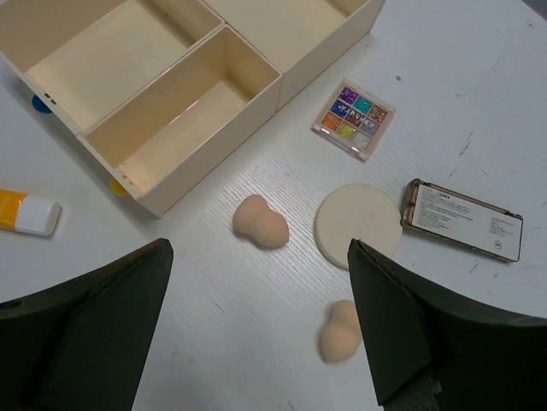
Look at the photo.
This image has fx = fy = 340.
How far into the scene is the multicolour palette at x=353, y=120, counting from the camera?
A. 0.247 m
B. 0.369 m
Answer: B
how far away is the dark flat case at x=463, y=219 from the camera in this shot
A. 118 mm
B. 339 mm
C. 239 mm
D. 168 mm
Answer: B
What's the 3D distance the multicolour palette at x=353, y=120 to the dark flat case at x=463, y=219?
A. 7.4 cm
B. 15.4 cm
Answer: B
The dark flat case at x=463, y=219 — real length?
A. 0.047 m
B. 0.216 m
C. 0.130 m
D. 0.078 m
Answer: C
